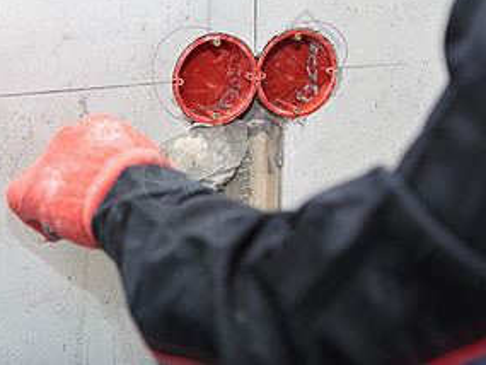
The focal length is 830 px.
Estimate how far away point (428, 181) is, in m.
0.434
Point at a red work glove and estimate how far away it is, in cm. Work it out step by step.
Position in the image: (79, 176)
Endpoints: (24, 222), (133, 128)
Apparent size = √((133 - 24)² + (222 - 128)²) = 144 px
Real size ≈ 11.0 cm
Distance = focal length · real size / apparent size = 830 · 11.0 / 144 = 63.4 cm
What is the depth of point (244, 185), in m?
0.781
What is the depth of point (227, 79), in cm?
76.1
